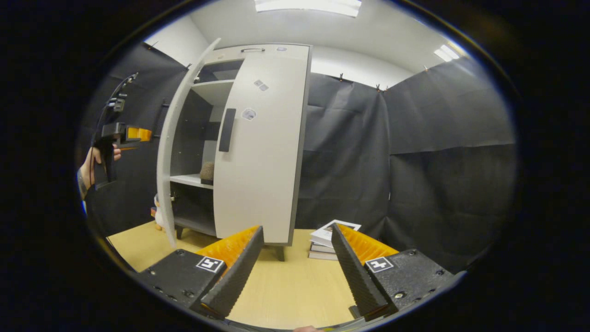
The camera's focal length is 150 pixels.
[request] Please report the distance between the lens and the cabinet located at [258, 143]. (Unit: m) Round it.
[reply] 0.43 metres.
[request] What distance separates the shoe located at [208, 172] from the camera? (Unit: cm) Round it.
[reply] 42 centimetres.
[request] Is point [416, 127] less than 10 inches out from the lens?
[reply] Nope.
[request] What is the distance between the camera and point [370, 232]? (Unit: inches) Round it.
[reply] 41 inches.
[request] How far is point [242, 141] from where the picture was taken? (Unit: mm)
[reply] 420 millimetres.
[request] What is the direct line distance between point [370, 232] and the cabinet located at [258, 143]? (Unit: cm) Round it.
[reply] 119 centimetres.
